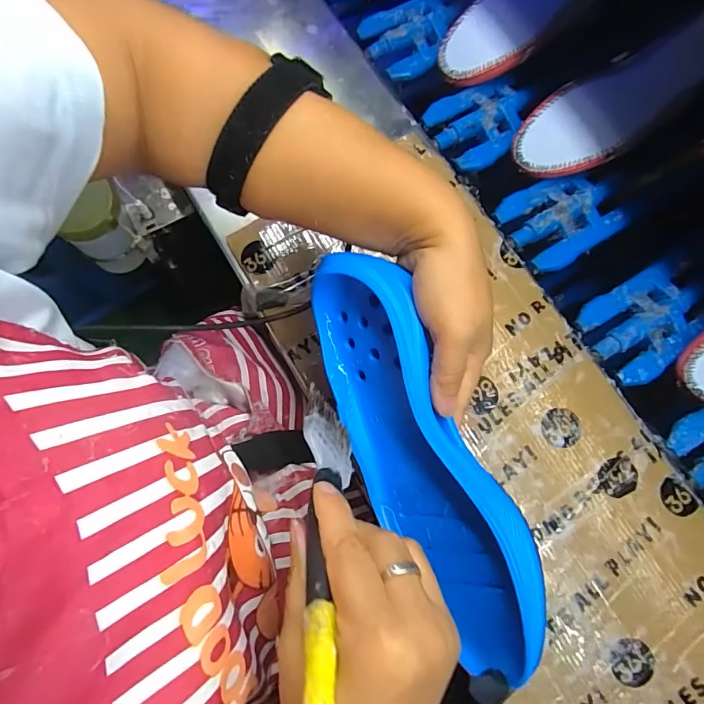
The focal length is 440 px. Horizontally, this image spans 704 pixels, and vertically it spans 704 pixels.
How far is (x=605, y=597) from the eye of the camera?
354 millimetres

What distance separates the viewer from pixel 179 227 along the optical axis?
52.4cm

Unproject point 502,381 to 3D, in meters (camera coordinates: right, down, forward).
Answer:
(0.133, 0.026, 0.394)

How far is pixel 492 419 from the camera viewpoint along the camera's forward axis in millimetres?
386

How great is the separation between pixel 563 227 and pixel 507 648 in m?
0.391

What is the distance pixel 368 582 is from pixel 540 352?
288 millimetres

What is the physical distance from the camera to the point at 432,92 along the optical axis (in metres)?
0.528

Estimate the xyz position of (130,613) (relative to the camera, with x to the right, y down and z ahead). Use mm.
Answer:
(-80, 94, 160)

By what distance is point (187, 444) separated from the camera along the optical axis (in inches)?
8.12

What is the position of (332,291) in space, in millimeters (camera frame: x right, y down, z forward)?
(-12, -38, 279)

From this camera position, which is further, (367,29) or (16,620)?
(367,29)

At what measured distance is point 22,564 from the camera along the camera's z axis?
13.3cm

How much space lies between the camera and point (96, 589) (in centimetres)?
15.2

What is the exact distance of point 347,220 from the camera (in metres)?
0.255

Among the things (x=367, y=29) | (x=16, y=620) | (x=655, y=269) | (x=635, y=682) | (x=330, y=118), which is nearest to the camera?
(x=16, y=620)

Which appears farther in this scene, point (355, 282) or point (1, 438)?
point (355, 282)

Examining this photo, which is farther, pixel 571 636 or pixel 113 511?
pixel 571 636

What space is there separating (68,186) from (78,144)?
0.021m

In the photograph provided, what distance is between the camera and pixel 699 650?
34.6cm

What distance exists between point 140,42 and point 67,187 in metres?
0.076

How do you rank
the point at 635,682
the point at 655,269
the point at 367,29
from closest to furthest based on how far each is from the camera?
the point at 635,682, the point at 655,269, the point at 367,29

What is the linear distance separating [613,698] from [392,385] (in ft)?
0.994

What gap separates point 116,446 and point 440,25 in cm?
59.2
